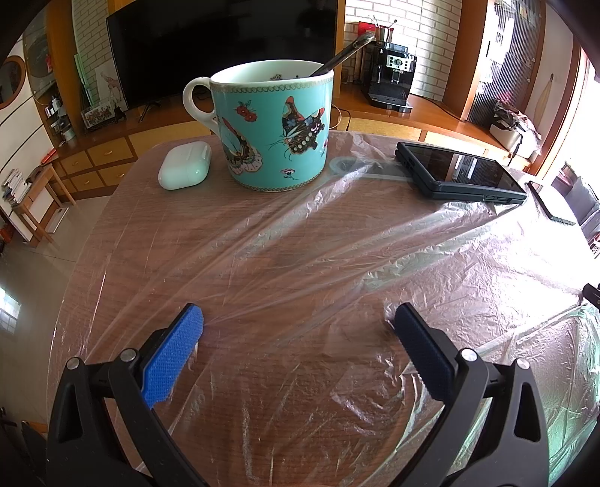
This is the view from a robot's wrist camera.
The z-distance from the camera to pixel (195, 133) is 97.8 cm.
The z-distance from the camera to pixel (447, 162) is 17.2 cm.
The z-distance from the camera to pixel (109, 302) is 10.9 cm.
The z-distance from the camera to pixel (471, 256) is 13.0 cm.
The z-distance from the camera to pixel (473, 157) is 18.6 cm.
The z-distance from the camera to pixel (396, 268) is 12.6 cm.
